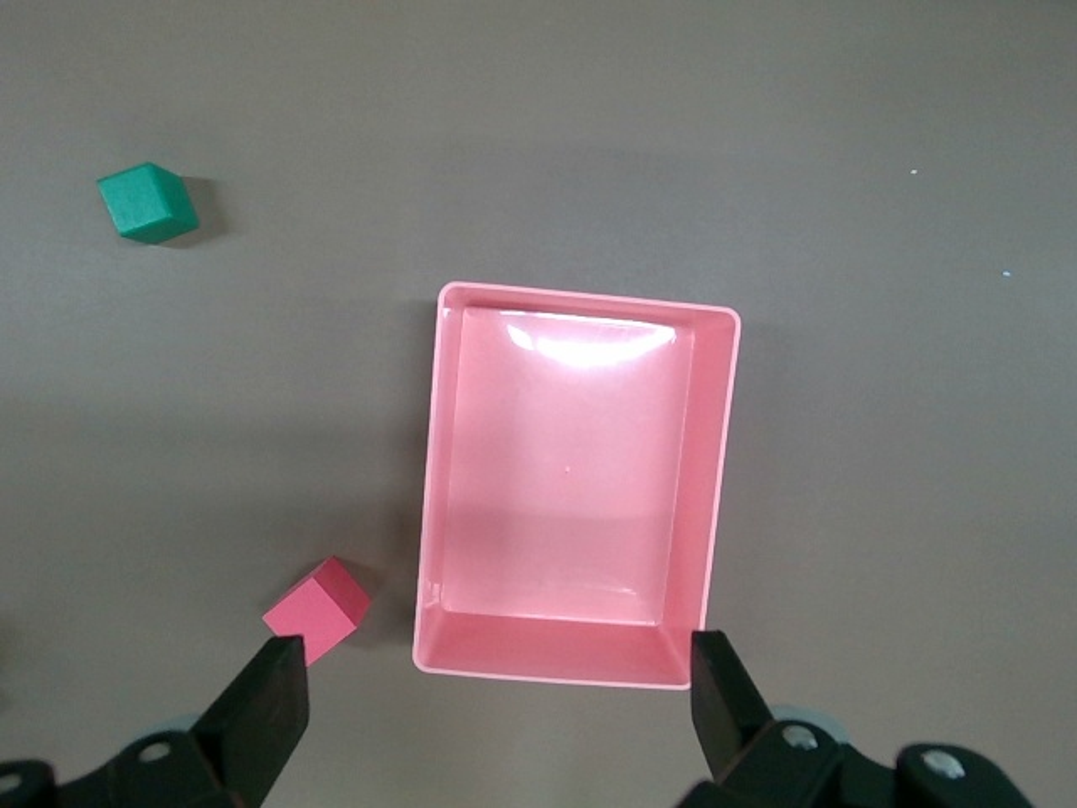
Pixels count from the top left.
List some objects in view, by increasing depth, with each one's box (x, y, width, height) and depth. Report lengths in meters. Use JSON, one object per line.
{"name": "green cube", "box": [98, 163, 101, 81], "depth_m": 0.540}
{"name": "pink cube", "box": [263, 557, 107, 110], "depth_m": 0.564}
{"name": "pink plastic tray", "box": [414, 283, 325, 405], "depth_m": 0.620}

